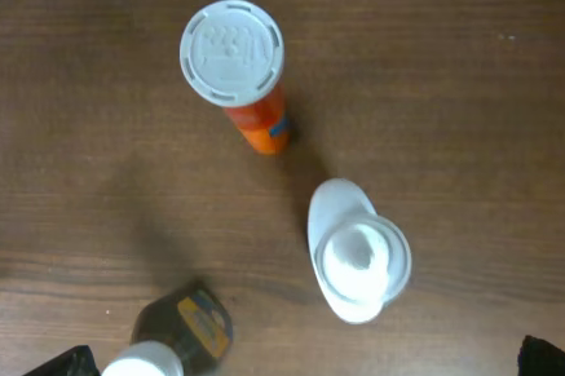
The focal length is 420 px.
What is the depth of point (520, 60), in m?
0.27
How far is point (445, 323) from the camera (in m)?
0.27
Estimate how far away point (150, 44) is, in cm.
27.4
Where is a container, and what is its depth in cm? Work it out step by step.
Pixel: (233, 38)
Endpoints: (187, 80), (280, 74)
Span in the image = √((280 − 187)² + (80 − 74)²) = 93 px
Actual span ≈ 3.1 cm
Depth = focal length × actual span ÷ span in the image = 420 × 3.1 ÷ 93 = 14.0 cm
